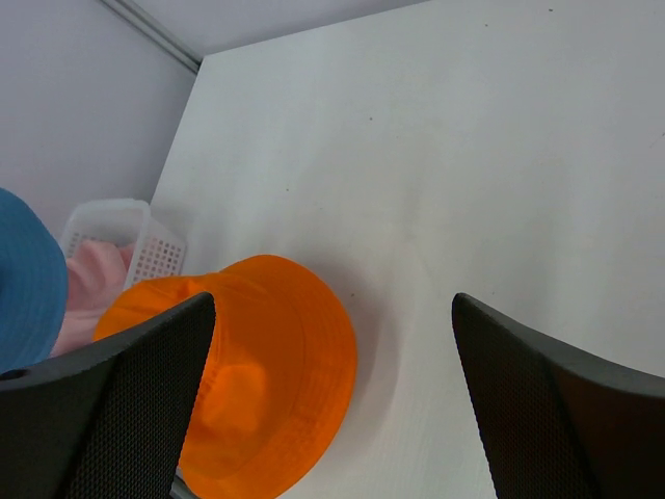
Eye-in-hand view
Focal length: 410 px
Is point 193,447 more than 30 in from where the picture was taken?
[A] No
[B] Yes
[A]
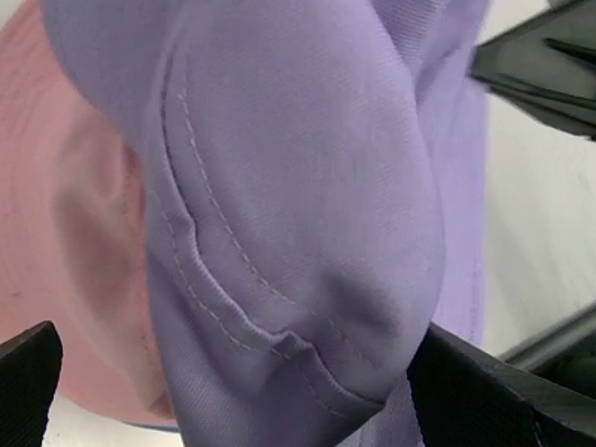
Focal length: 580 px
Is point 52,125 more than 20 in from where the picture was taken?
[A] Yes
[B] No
[B]
